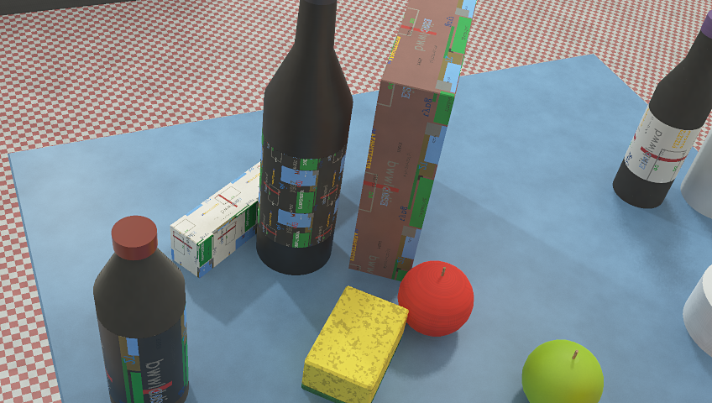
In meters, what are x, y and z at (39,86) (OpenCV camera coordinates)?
(-0.780, -0.285, 2.001)

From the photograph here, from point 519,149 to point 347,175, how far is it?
22.0 centimetres

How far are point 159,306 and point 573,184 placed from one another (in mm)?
546

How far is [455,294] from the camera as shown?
0.717m

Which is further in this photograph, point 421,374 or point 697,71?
point 697,71

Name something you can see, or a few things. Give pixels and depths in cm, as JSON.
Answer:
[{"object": "bottle", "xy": [142, 318], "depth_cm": 56.6}, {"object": "sponge", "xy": [354, 348], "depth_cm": 68.5}]

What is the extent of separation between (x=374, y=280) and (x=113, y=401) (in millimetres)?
270

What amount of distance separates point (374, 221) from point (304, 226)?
6.5cm

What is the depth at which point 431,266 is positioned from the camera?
734mm

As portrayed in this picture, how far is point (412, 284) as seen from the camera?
726mm

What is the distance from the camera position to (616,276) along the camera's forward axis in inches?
33.09

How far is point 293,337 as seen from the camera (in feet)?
2.412

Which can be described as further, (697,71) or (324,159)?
(697,71)

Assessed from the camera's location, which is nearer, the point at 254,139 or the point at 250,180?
the point at 250,180

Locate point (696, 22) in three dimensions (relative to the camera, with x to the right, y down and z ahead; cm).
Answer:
(111.1, -58.5, 264.6)

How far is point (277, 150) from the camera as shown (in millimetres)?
689

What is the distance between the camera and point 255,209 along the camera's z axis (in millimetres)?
795

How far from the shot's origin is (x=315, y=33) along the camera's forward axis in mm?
627
